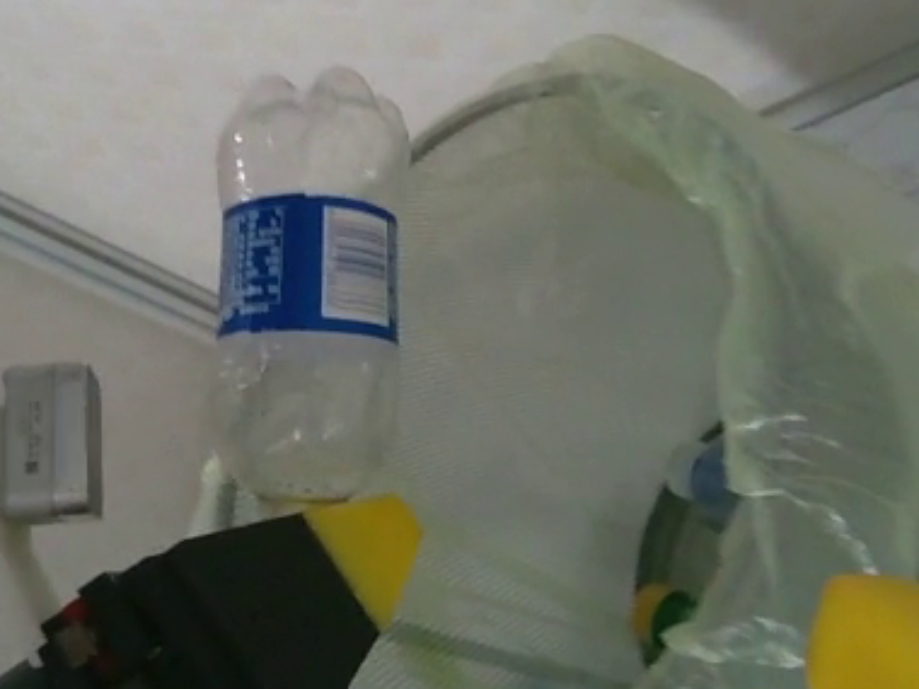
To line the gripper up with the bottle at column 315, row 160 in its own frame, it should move 9 mm to the left and 22 mm down.
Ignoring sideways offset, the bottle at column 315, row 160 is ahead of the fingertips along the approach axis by 201 mm.
